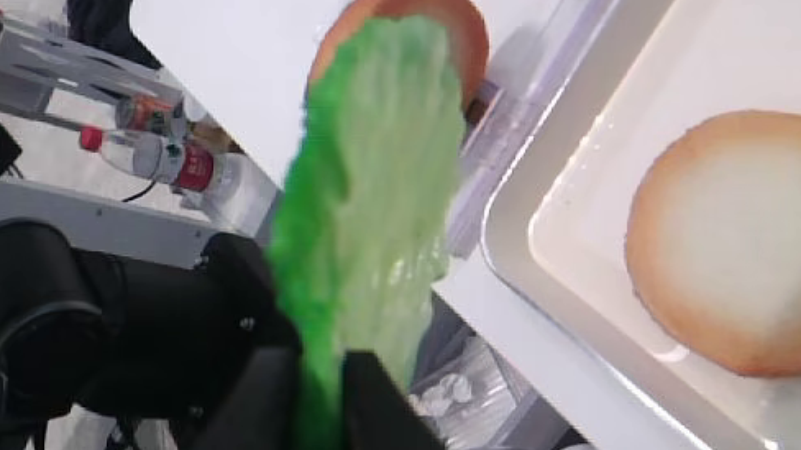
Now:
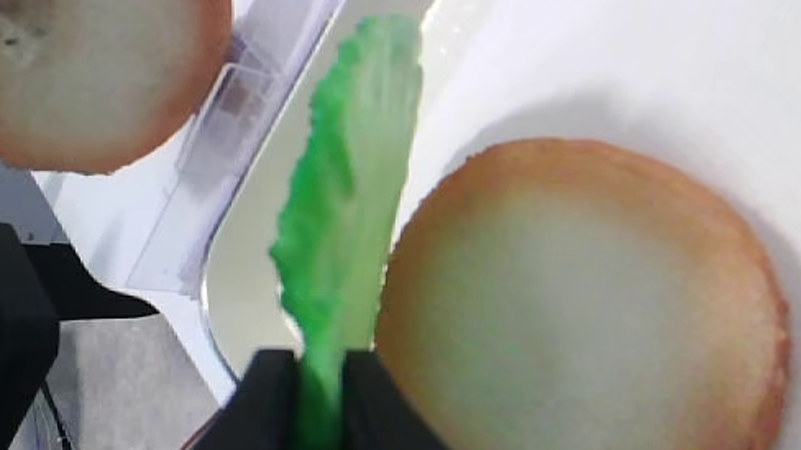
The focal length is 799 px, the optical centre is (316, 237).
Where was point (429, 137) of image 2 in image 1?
[646, 128]
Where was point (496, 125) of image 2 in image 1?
[697, 115]
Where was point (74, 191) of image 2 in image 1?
hidden
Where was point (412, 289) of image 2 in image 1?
[652, 213]
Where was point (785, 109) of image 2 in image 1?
out of view
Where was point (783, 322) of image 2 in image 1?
out of view
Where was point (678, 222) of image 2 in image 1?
out of view
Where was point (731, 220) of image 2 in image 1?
out of view
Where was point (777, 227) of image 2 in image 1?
out of view
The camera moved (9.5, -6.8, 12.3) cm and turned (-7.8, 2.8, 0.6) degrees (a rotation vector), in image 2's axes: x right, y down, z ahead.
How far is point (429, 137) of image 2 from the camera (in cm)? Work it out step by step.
Same point in image 1: (646, 128)
Lens distortion: small
With the camera's turn undone = (646, 128) rotated by (7.8, -2.8, -0.6) degrees = (608, 14)
Shift in x = 608 − 429 = 179 px
Pixels from centre = 608 − 316 = 292 px
Depth = (focal length × move right − pixels from centre × move ahead) / shift = (799 × 9.5 − 292 × 12.3) / 179 = (7590.5 − 3591.6) / 179 = 3998.9 / 179 = 22.3 cm
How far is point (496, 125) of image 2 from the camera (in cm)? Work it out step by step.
Same point in image 1: (697, 115)
Lens distortion: small
With the camera's turn undone = (697, 115) rotated by (7.8, -2.8, -0.6) degrees = (659, 1)
Shift in x = 659 − 496 = 163 px
Pixels from centre = 659 − 316 = 343 px
Depth = (focal length × move right − pixels from centre × move ahead) / shift = (799 × 9.5 − 343 × 12.3) / 163 = (7590.5 − 4218.9) / 163 = 3371.6 / 163 = 20.7 cm
